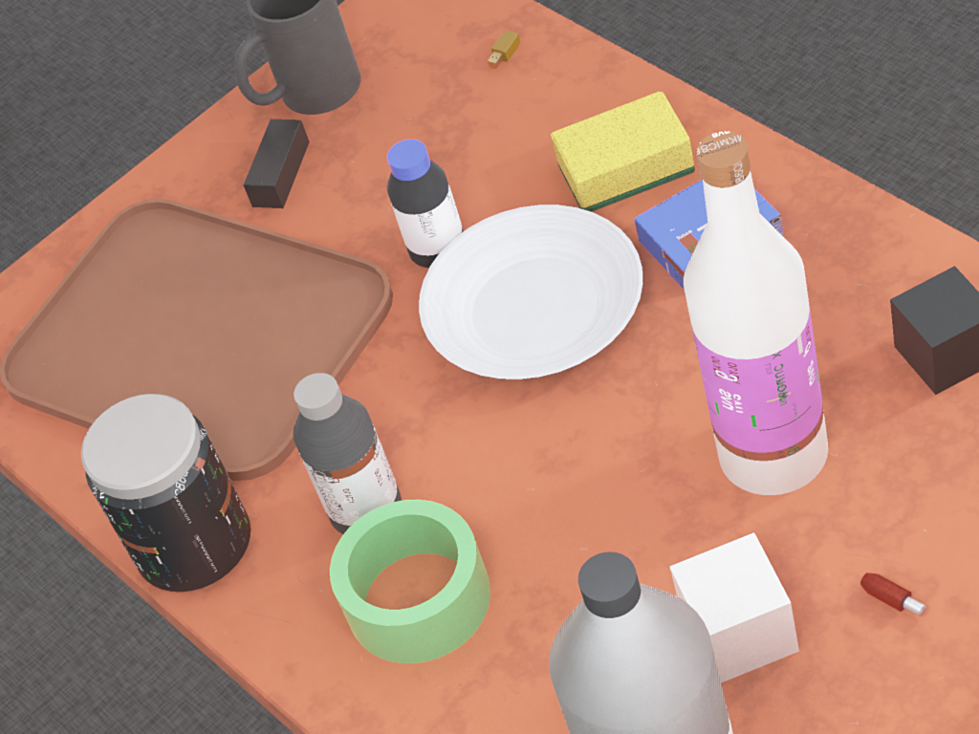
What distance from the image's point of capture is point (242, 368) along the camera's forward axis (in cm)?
166.0

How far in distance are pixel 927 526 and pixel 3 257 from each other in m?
1.784

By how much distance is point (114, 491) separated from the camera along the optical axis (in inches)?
57.20

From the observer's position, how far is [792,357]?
4.566 ft

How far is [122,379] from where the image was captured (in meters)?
1.678

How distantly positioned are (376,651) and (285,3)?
60.8 centimetres

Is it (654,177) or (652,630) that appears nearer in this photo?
(652,630)

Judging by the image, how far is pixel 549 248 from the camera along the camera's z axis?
166.8 centimetres

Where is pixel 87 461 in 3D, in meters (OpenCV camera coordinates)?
(-0.270, 0.063, 1.467)

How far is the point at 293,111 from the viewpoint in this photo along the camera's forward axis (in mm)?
1833

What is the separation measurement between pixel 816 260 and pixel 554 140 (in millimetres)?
230

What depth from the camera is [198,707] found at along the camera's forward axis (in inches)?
95.73

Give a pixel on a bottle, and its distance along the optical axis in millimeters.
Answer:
(341, 452), 1469 millimeters

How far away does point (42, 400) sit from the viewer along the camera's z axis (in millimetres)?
1670

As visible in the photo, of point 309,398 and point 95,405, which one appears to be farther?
point 95,405

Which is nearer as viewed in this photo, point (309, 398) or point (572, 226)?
point (309, 398)

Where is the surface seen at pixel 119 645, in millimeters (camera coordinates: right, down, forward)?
(-424, 319, 2506)

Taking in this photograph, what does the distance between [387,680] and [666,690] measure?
0.370 metres
